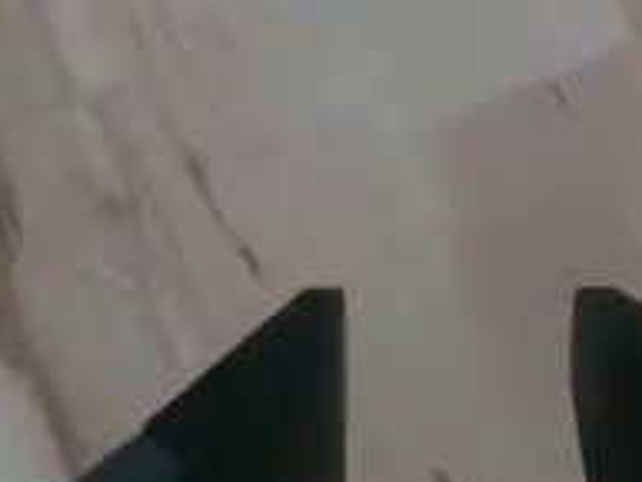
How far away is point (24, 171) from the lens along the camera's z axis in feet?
0.650

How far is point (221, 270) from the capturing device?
0.624ft

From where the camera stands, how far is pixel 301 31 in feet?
0.624

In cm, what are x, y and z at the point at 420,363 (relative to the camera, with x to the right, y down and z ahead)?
(1.7, 2.1, 18.3)

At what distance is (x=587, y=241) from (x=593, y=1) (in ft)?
0.135

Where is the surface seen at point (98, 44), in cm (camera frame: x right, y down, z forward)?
(-4.0, -3.6, 19.7)

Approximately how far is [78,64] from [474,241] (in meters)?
0.079

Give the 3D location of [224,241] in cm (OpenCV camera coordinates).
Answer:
(-1.7, 0.0, 19.0)

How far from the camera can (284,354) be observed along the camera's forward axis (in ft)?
0.287

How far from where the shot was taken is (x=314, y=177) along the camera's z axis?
0.617 feet

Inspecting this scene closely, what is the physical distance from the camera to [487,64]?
184 millimetres

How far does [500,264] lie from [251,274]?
4.3cm

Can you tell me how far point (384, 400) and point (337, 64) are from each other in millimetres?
59

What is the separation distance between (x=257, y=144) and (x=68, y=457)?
6.4 centimetres

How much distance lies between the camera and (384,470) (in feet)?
0.601

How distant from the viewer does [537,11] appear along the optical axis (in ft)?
0.599

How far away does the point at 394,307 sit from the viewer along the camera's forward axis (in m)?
0.184

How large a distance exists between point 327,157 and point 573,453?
65 millimetres
